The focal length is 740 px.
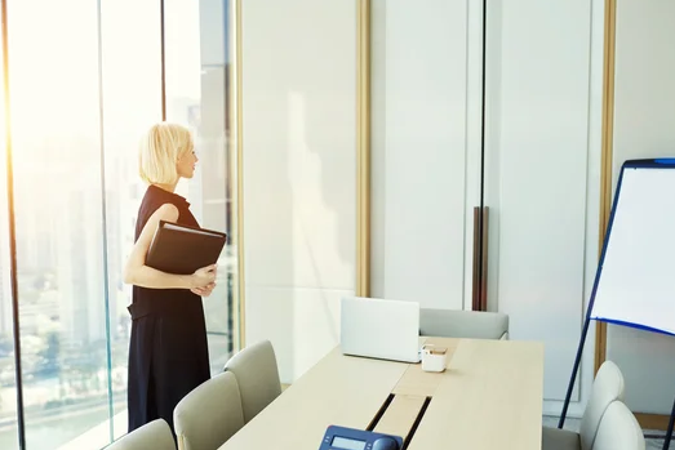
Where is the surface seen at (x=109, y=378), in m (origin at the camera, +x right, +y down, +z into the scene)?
(-1.30, 0.87, 4.18)

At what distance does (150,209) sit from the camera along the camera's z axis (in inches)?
121

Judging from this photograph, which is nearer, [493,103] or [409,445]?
[409,445]

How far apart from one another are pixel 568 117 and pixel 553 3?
2.29 feet

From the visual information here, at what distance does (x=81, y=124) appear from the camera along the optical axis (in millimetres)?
3864

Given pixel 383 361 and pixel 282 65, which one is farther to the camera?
pixel 282 65

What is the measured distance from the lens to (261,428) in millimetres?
2262

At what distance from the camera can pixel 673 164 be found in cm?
402

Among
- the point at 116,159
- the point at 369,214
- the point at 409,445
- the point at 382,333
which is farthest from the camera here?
the point at 369,214

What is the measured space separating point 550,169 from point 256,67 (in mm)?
2046

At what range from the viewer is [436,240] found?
477 cm

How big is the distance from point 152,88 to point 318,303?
1.75m

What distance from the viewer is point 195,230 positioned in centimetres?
301

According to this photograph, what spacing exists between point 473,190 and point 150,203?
2297 mm

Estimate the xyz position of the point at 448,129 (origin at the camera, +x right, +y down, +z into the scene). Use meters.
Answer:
(0.71, -0.61, 4.71)

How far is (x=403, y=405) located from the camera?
2.47 metres

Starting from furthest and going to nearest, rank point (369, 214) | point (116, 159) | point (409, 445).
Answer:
point (369, 214) → point (116, 159) → point (409, 445)

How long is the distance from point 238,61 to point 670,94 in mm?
2729

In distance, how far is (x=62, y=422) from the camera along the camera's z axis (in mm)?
3801

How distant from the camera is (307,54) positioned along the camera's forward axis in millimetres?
4890

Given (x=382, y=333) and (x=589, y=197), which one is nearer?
(x=382, y=333)

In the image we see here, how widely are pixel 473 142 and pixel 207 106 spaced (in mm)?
1814

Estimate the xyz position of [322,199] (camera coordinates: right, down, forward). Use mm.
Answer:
(-103, -172, 4932)
